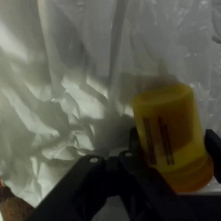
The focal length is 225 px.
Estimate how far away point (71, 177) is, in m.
0.103
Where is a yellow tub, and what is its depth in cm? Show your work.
Position in the image: (170, 128)
Endpoints: (141, 147), (201, 131)
Span in the image = sqrt((201 - 141)**2 + (147 - 131)**2) = 62 px
Physical span ~ 3.6 cm
Depth = focal length * physical span / span in the image = 225 * 3.6 / 62 = 13.1 cm
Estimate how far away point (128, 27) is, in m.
0.134
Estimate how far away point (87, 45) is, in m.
0.136
